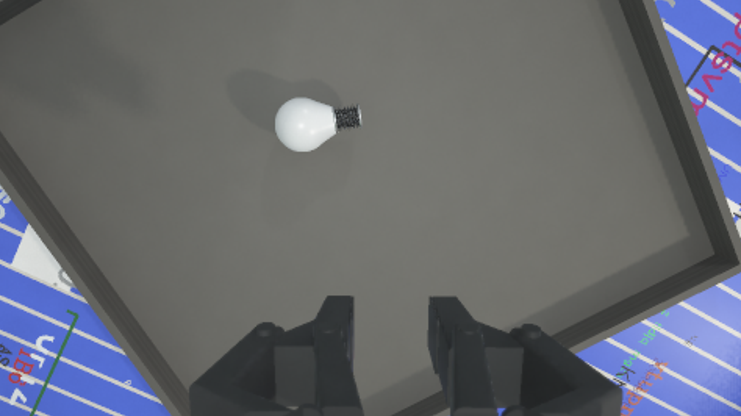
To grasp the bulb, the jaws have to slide left.
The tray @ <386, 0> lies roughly 14.2 centimetres from the fingertips.
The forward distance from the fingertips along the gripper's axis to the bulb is 6.5 centimetres.
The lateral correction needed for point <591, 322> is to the right.
